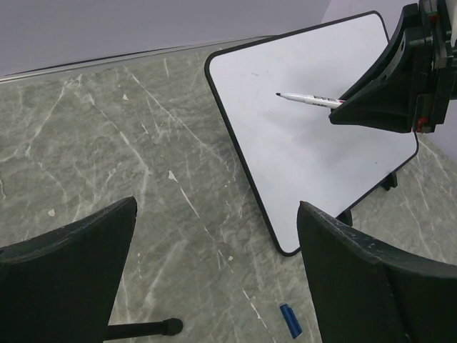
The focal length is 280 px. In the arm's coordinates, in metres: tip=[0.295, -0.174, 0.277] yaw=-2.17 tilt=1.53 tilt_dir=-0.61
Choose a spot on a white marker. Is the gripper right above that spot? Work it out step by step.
White marker: pixel (323, 101)
Going straight down, the gripper lands at: (180, 308)
Gap right in the picture ≈ 0.120 m
Gap up in the picture ≈ 0.173 m
Picture right, in the arm's axes = (cos(yaw), sin(yaw)) = (cos(-2.17), sin(-2.17)) = (-0.564, -0.826)
Picture up, in the arm's axes = (-sin(yaw), cos(yaw)) = (0.826, -0.564)
Move = gap right × picture right + gap up × picture up = 0.120 × (-0.564, -0.826) + 0.173 × (0.826, -0.564) = (0.075, -0.197) m
Target = tip + move = (0.295, -0.174) + (0.075, -0.197) = (0.370, -0.371) m
Distance to move = √(0.075² + (-0.197)²) = 0.211 m
Lined up (within 0.02 m)? 0.211 ≥ 0.02, so no
